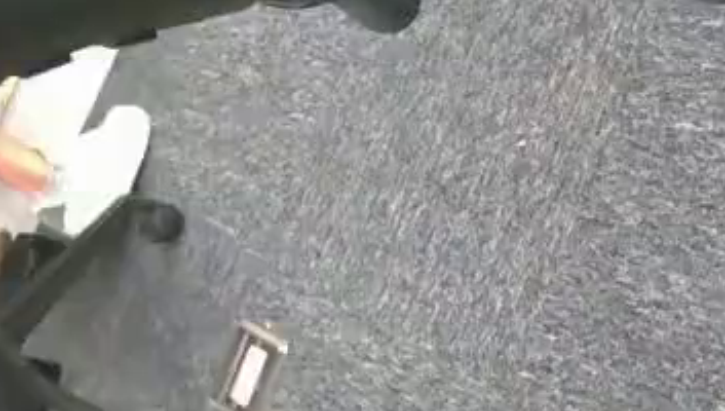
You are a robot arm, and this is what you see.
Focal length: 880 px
depth check: the spot at pixel (403, 237) vs the spot at pixel (87, 331), which is farther
the spot at pixel (87, 331)
From where this photo was taken, how far away is the spot at pixel (95, 305)?
141.3 centimeters
Need the camera-distance difference: the spot at pixel (233, 276) minus the spot at pixel (707, 342).
53.6 centimeters
Can you tell how far the spot at pixel (715, 311) is from the camera?
59.5 centimeters
What's the spatial distance between the spot at pixel (403, 237) and the spot at pixel (222, 97)?
48.1 centimeters
Quick one: depth of the spot at pixel (222, 97)?
128.0 centimeters
